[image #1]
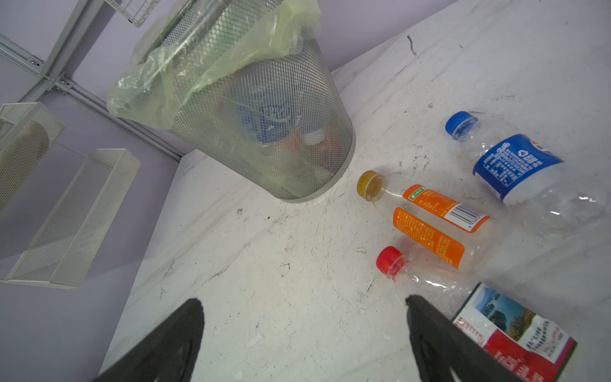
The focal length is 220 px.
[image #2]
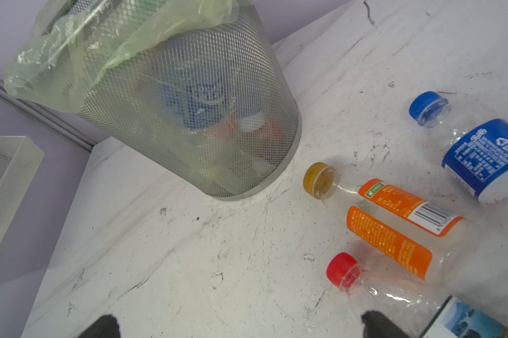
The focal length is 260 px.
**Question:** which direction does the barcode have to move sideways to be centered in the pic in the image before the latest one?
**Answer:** left

